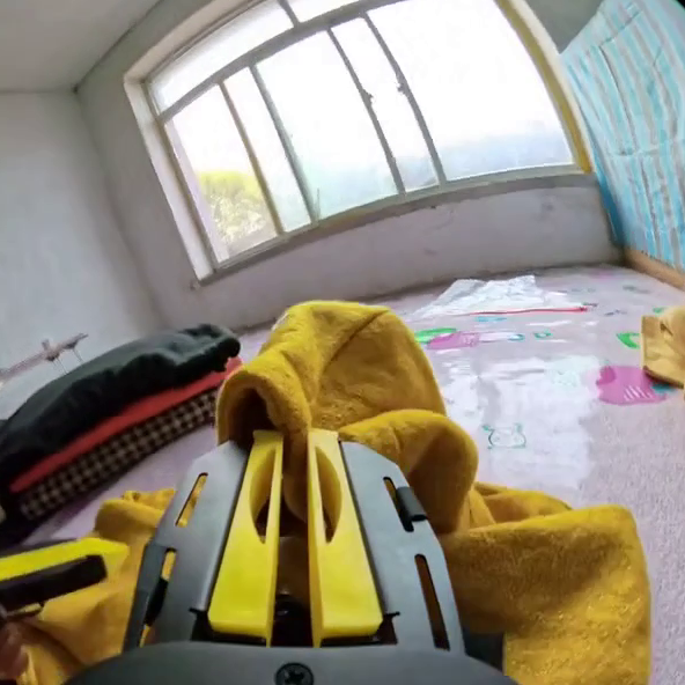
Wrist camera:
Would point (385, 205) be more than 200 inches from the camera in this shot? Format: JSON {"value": false}
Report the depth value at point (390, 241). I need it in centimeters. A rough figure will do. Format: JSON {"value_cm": 170}
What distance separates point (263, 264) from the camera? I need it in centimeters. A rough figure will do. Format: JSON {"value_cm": 193}
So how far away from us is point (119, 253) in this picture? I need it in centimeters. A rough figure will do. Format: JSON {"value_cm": 205}
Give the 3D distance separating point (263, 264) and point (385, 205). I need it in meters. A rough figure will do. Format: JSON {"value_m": 0.78}
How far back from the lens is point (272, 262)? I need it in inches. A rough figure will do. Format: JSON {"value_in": 75}
